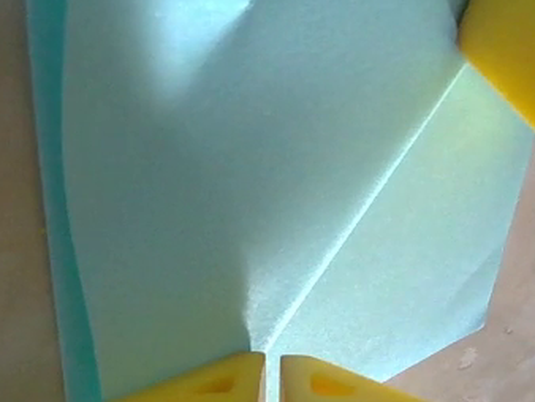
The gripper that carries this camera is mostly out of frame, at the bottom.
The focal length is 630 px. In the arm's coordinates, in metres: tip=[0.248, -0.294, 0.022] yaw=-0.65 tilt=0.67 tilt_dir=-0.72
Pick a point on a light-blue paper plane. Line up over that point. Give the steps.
Light-blue paper plane: pixel (284, 171)
Where the gripper would land: (244, 355)
Error right in the picture: about 0.006 m
Error up in the picture: about 0.031 m
Picture right, in the arm's axes = (cos(yaw), sin(yaw)) = (cos(-0.65), sin(-0.65)) = (0.796, -0.605)
Picture up, in the arm's axes = (-sin(yaw), cos(yaw)) = (0.605, 0.796)
Move = error right * picture right + error up * picture up = 0.006 * (0.796, -0.605) + 0.031 * (0.605, 0.796) = (0.024, 0.021) m
Goal = tip + move = (0.248, -0.294) + (0.024, 0.021) = (0.272, -0.273) m
Length of the move = sqrt(0.024^2 + 0.021^2) = 0.032 m
Lined up to begin with (within 0.02 m)? 0.032 >= 0.02, so no
